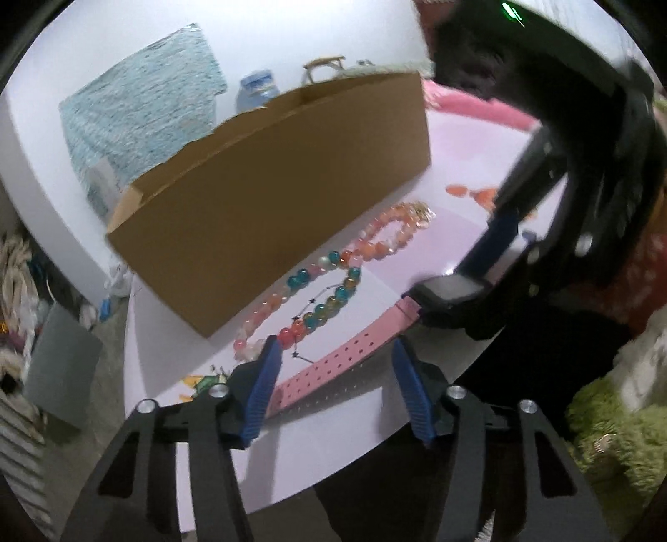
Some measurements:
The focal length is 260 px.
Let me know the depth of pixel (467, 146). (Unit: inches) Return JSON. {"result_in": 11}
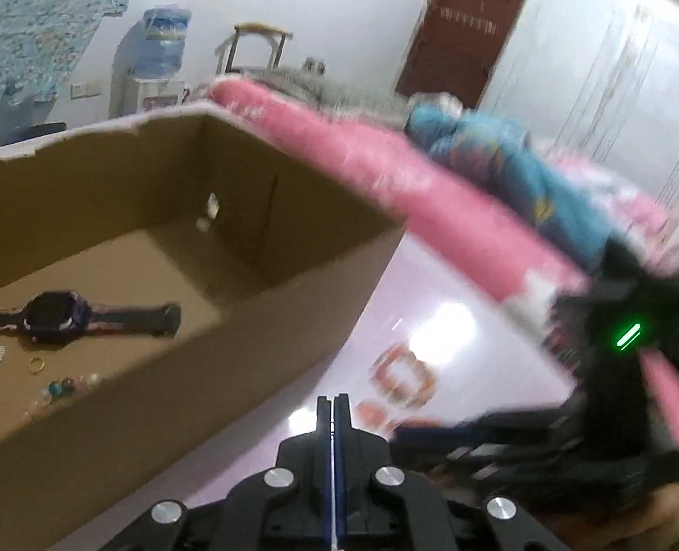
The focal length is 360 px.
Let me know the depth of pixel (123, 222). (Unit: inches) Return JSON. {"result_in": 11}
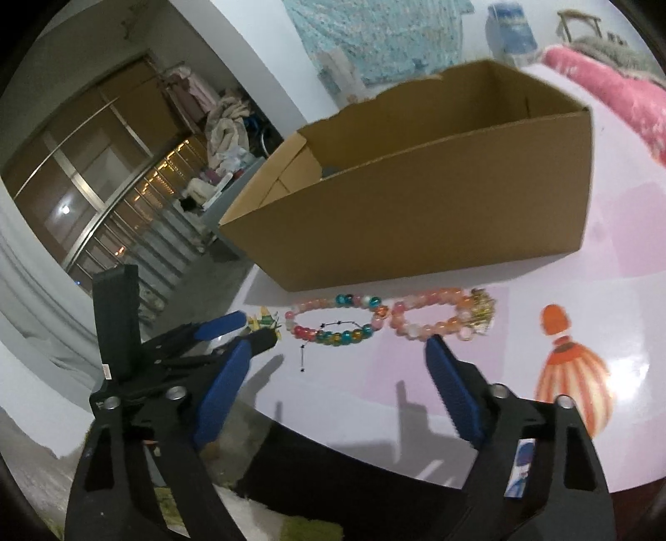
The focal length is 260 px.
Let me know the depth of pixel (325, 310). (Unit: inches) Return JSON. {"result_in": 8}
